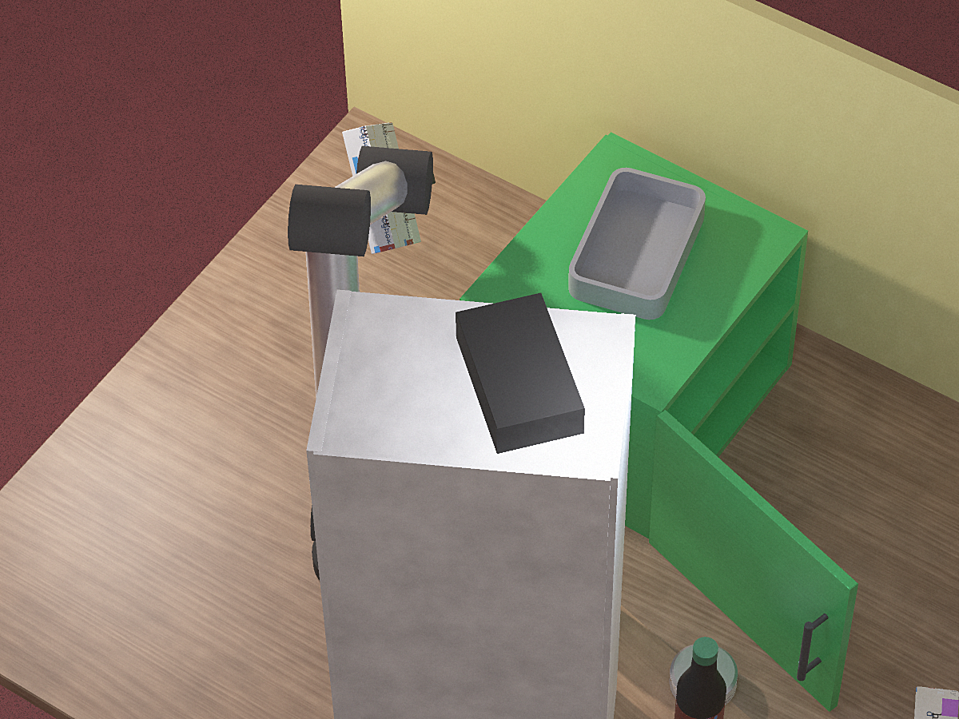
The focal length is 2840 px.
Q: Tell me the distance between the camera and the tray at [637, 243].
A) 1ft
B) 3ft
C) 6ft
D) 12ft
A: D
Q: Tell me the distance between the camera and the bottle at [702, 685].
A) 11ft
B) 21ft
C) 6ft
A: A
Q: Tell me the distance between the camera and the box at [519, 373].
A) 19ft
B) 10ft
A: B
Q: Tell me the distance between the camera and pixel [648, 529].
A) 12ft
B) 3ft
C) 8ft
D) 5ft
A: A
